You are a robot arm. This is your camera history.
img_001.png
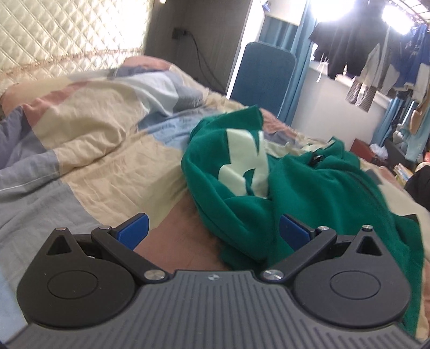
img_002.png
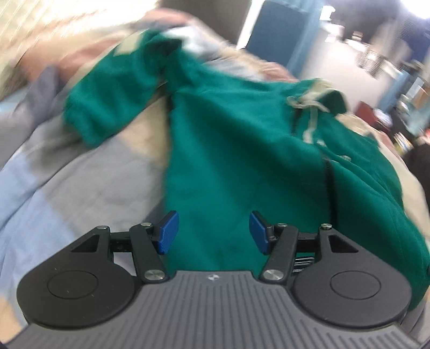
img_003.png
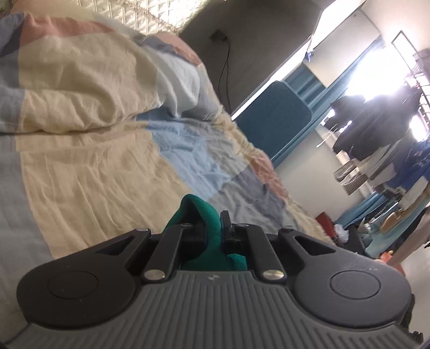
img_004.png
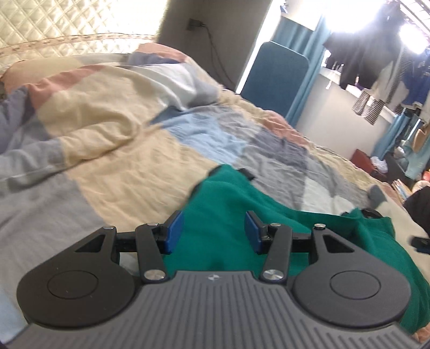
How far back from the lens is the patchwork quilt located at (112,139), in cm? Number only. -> 33.9
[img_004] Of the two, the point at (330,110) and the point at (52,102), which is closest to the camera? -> point at (52,102)
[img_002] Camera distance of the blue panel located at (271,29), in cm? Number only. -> 113.7
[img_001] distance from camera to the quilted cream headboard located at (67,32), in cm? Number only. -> 47.8
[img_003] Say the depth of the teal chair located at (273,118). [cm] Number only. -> 132.1
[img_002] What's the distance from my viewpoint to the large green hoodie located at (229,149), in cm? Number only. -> 34.1
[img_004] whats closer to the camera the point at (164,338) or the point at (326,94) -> point at (164,338)
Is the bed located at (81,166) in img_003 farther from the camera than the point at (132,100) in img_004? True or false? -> False.
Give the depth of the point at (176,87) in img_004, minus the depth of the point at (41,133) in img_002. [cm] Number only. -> 24.1
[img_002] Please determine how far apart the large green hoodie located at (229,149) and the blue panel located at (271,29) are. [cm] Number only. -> 131.2
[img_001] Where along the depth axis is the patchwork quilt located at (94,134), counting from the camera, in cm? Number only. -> 36.1
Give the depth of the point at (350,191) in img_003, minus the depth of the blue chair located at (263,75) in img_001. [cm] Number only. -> 38.9
